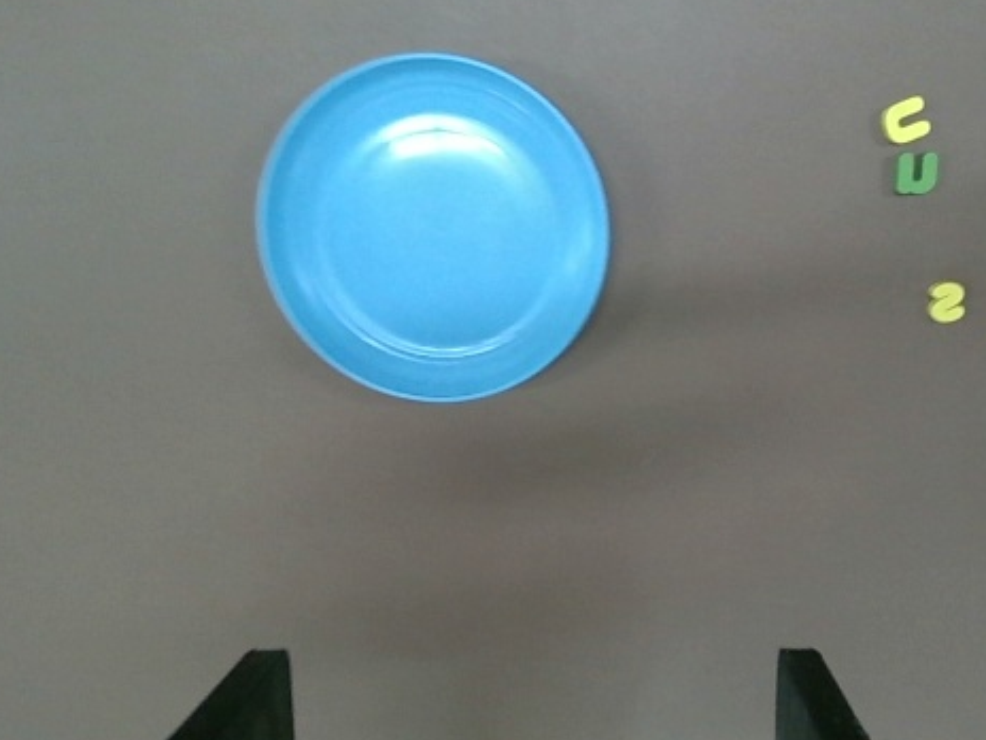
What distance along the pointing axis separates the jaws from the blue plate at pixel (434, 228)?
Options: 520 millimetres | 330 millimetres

330 millimetres

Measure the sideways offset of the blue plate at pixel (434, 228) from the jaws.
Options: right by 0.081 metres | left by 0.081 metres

left by 0.081 metres

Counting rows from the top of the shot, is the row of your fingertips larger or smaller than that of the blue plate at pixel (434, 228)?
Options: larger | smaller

larger

